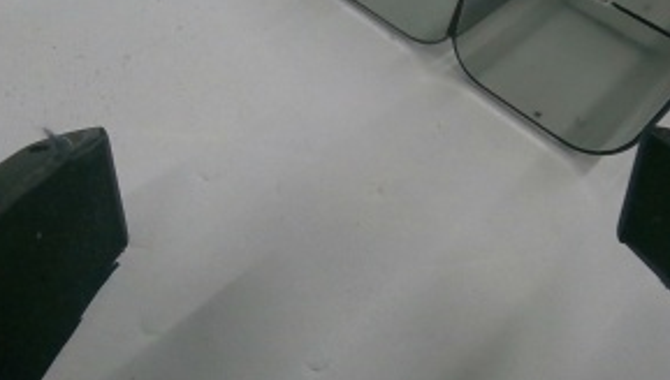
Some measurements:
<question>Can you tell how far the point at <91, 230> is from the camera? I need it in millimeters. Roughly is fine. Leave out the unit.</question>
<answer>70</answer>
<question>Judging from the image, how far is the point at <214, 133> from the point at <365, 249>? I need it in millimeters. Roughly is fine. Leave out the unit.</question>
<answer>53</answer>
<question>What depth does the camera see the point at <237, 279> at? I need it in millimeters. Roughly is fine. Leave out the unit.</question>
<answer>119</answer>
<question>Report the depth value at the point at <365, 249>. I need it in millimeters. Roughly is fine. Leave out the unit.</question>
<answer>126</answer>
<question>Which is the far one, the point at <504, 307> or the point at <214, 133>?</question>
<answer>point at <214, 133></answer>
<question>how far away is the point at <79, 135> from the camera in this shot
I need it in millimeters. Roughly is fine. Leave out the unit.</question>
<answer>72</answer>
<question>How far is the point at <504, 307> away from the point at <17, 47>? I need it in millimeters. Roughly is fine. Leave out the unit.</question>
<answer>157</answer>
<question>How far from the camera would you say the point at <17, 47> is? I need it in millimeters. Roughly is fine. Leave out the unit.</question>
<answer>152</answer>
